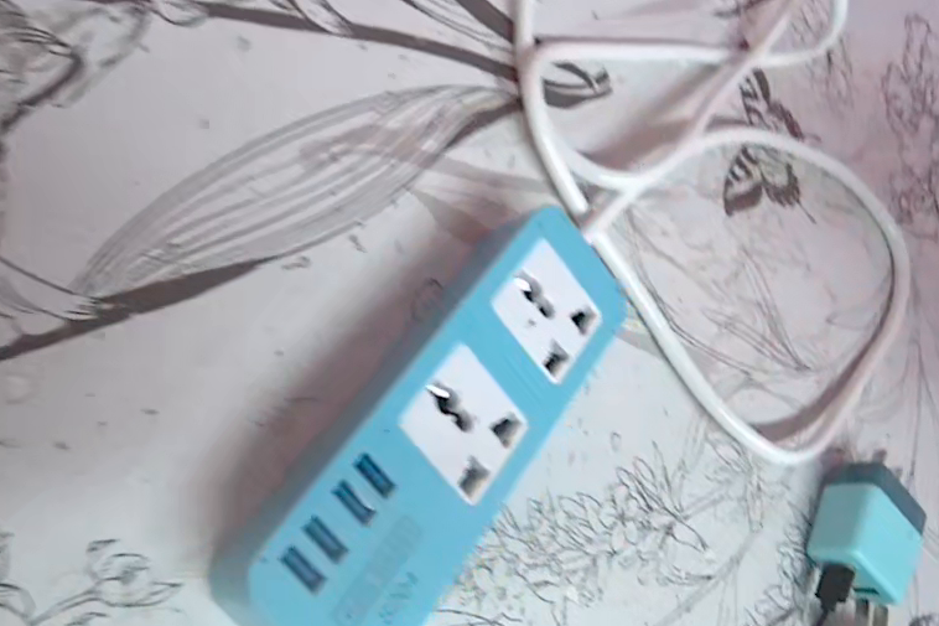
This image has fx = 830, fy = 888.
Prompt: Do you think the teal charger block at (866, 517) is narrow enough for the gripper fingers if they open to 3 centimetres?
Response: no

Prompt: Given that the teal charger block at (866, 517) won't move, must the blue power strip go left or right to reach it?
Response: right

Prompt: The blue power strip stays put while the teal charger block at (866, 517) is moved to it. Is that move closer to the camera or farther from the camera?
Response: closer

